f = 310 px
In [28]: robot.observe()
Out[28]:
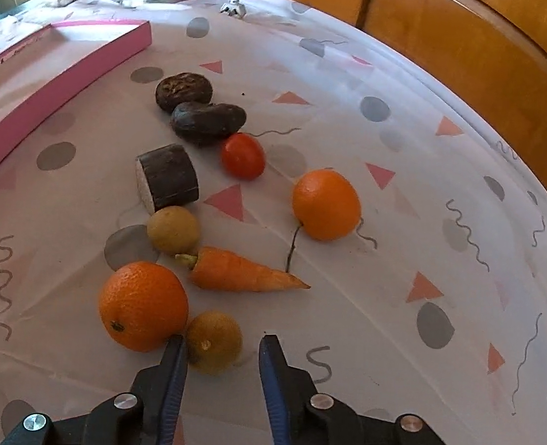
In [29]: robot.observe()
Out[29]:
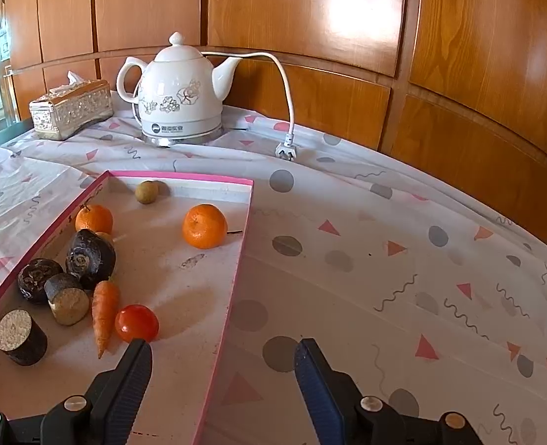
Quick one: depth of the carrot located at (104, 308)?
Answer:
Around 7.4 in.
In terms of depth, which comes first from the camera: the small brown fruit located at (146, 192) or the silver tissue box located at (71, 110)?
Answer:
The small brown fruit.
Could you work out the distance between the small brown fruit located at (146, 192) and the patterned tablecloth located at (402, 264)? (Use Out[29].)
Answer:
Around 11.9 in.
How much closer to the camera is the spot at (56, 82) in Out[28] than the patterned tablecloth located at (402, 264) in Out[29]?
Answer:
5.3 in.
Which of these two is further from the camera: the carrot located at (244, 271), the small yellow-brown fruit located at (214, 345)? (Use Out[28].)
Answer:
The carrot.
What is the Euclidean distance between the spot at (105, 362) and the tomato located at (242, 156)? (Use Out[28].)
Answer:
Around 5.4 in.
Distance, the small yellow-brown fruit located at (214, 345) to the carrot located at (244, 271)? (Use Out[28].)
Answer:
Around 1.7 in.
